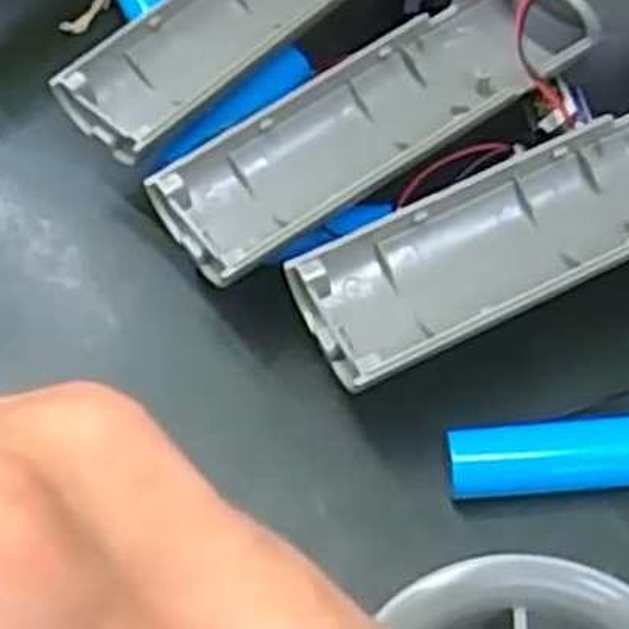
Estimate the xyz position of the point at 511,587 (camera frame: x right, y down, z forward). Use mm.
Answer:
(30, 42, 167)

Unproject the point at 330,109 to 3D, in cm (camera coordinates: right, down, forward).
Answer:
(0.4, -4.9, 26.1)

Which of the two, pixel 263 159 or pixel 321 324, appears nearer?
pixel 321 324

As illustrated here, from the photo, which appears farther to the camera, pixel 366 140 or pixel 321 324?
pixel 366 140

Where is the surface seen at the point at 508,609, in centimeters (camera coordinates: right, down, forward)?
(3.0, 4.6, 16.8)

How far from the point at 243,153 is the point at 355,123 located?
0.03 m

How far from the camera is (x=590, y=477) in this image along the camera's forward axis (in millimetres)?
224

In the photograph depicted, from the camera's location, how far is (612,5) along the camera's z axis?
25.1 centimetres

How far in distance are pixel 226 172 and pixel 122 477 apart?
147 mm

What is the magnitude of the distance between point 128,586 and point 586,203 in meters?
0.17

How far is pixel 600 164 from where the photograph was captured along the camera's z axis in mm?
245

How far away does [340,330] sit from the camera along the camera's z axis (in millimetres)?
229

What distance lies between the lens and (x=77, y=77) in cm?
26.6

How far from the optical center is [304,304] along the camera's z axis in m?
0.23

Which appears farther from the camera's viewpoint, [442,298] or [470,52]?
[470,52]

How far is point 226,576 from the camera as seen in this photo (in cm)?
11.5

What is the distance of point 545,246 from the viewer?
0.24 m

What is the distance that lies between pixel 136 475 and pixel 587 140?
16.3cm

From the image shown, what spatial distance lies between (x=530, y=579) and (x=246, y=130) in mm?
131

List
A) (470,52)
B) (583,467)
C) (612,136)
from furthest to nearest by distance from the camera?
(470,52)
(612,136)
(583,467)

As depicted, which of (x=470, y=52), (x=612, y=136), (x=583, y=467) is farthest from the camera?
(x=470, y=52)

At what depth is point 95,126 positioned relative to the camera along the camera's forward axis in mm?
265

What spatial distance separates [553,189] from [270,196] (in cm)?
6.5
